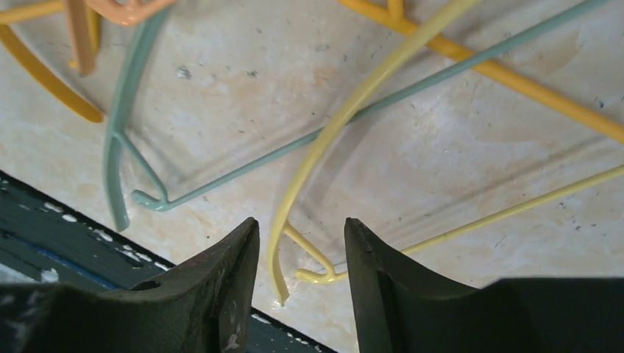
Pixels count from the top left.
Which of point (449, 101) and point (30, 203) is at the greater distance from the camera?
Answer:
Point (30, 203).
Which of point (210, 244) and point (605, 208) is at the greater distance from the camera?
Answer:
Point (210, 244).
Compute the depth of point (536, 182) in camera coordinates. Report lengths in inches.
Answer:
7.2 inches.
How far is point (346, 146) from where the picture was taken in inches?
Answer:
7.6 inches.
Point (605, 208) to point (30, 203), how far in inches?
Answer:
16.7 inches.
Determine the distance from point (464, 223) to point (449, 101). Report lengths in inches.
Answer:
3.2 inches.
